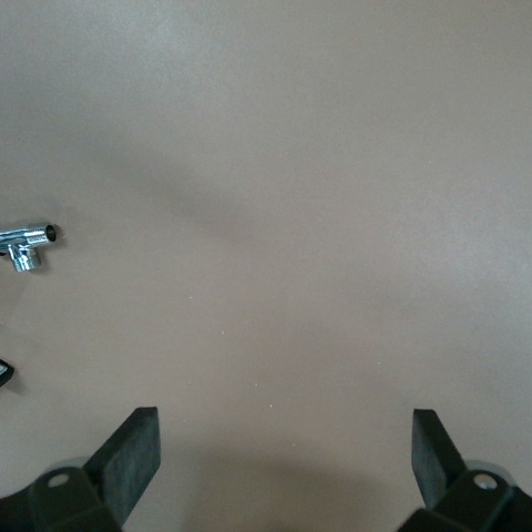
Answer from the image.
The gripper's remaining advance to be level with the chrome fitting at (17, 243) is 0.19 metres.
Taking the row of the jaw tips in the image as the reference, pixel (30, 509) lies below it.
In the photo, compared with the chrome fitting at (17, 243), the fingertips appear lower.
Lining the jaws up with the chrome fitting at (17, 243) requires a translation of 0.23 metres to the left and 0.07 metres up.
